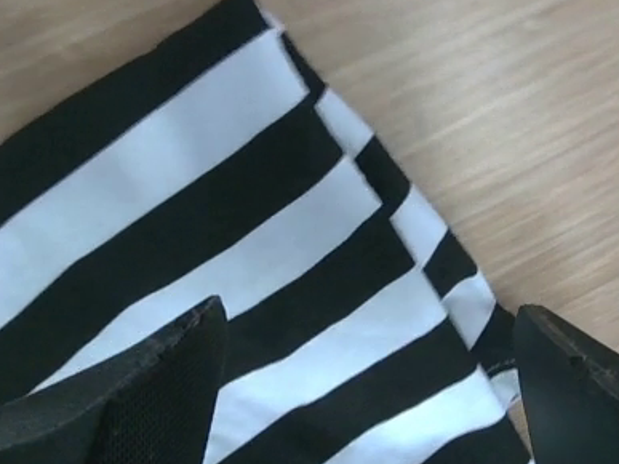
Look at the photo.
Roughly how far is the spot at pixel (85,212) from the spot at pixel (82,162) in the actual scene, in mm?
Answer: 13 mm
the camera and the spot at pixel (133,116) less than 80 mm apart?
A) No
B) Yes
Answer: A) No
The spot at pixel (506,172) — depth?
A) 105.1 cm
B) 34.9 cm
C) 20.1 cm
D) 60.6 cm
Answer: C) 20.1 cm
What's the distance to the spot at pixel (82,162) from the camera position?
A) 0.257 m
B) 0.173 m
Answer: B) 0.173 m
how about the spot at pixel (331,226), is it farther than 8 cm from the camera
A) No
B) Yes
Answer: B) Yes
